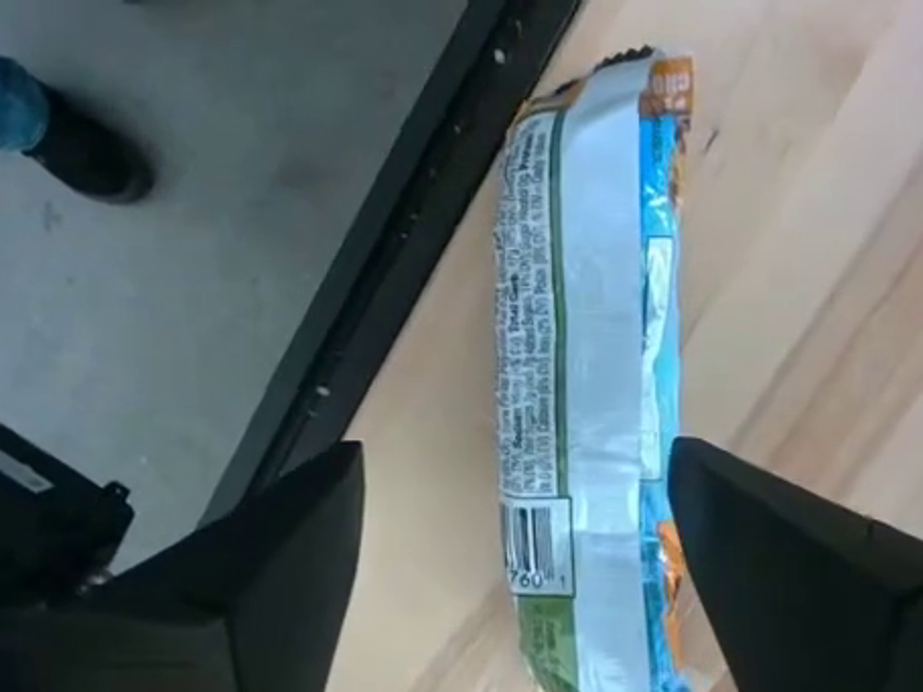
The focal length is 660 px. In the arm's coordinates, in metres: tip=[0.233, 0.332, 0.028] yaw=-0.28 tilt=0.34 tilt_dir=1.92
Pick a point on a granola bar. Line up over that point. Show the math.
Granola bar: at (591, 386)
Where the gripper would land: (541, 459)
Offset right in the picture ≈ 0.008 m
Offset up in the picture ≈ 0.014 m
Picture right, in the arm's axes = (cos(yaw), sin(yaw)) = (cos(-0.28), sin(-0.28)) = (0.961, -0.276)
Picture up, in the arm's axes = (-sin(yaw), cos(yaw)) = (0.276, 0.961)
Move = offset right · picture right + offset up · picture up = 0.008 · (0.961, -0.276) + 0.014 · (0.276, 0.961) = (0.012, 0.011) m
Goal = tip + move = (0.233, 0.332) + (0.012, 0.011) = (0.245, 0.343) m
Distance to move = √(0.012² + 0.011²) = 0.016 m
Lined up before moving (within 0.02 m)? 0.016 < 0.02, so yes
